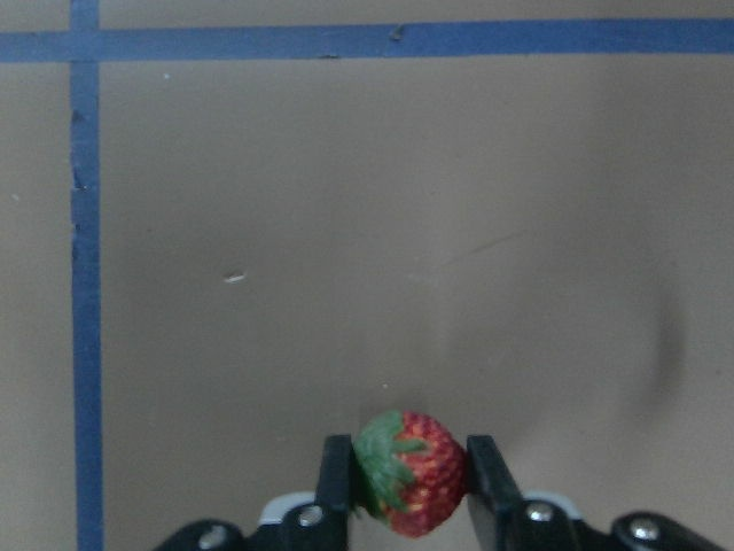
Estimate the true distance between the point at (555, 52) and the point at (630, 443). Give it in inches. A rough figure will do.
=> Approximately 5 in
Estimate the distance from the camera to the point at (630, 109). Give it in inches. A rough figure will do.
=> Approximately 6 in
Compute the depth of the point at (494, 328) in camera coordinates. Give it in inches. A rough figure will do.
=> Approximately 6 in
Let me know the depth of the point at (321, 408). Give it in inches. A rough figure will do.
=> Approximately 7 in
